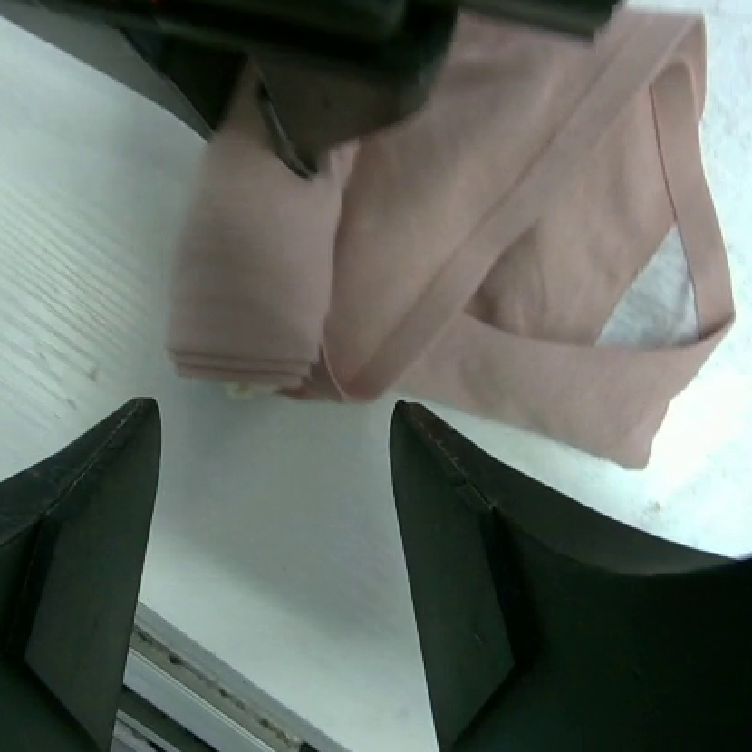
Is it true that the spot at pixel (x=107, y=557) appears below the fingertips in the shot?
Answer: yep
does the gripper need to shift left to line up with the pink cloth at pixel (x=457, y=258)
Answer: nope
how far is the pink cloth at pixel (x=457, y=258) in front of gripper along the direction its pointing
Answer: roughly 3.3 centimeters
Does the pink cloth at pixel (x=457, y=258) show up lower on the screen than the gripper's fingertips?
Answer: nope
